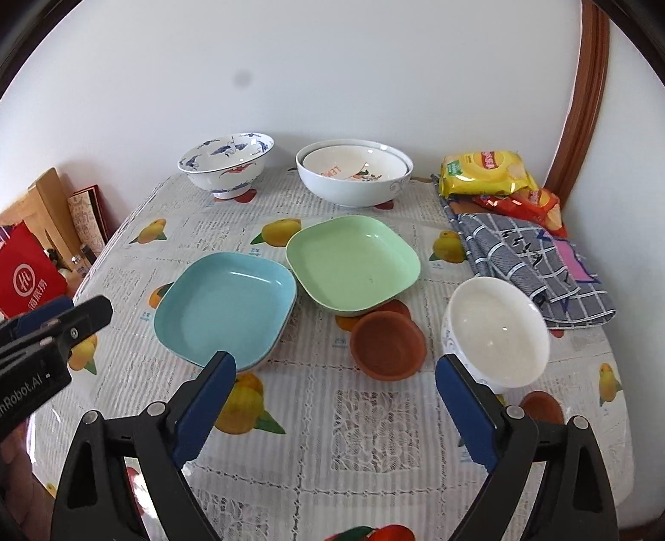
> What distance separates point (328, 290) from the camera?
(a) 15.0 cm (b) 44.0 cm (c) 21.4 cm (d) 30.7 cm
d
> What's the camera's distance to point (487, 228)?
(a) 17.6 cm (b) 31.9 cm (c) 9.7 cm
b
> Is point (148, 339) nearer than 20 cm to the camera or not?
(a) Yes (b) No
b
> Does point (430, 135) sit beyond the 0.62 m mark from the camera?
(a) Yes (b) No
b
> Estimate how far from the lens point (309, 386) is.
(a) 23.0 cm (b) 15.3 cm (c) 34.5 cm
a
